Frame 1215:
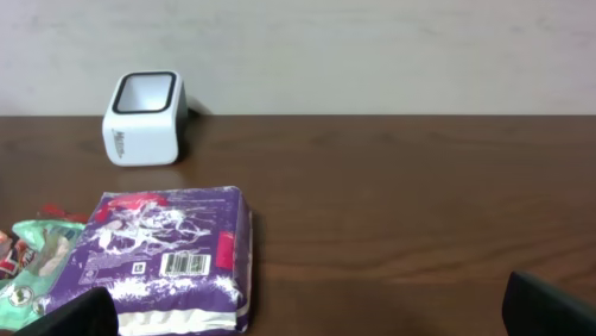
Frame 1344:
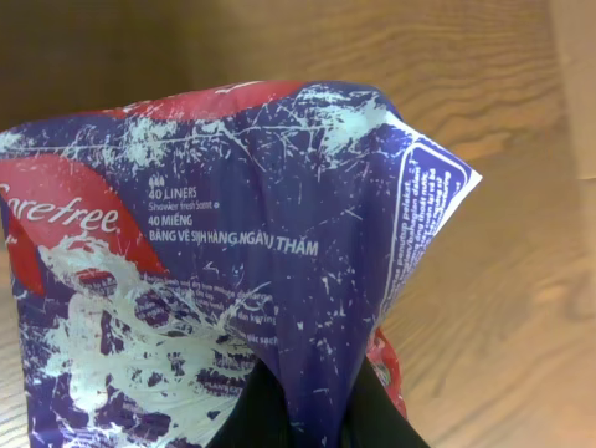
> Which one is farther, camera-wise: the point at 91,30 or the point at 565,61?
That would be the point at 565,61.
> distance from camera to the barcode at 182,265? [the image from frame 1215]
It's about 25.4cm away.
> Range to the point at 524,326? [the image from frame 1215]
Its depth is about 8.6cm.
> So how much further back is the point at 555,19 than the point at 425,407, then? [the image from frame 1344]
17.4cm behind.
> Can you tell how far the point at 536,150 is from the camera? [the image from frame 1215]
Its depth is about 49.6cm.
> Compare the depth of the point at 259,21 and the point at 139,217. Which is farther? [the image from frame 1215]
I'd go with the point at 259,21.
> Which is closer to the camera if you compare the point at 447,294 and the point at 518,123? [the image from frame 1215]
The point at 447,294, by the look of it.
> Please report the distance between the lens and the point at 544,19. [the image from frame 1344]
About 48.2cm.
